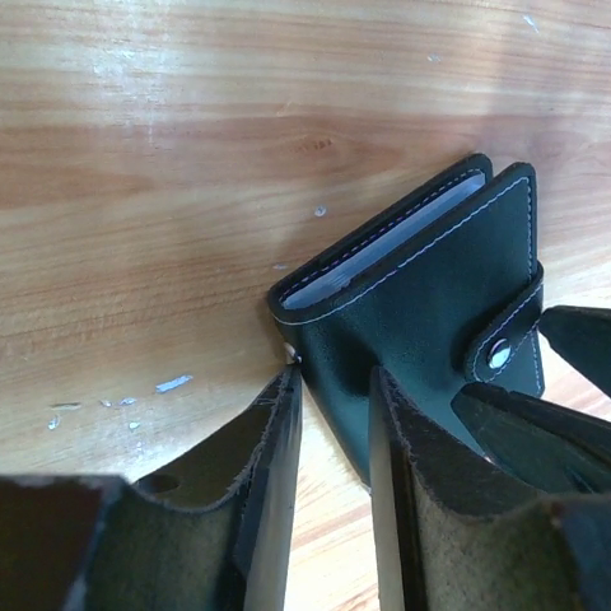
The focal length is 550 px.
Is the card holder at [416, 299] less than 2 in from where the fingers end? Yes.
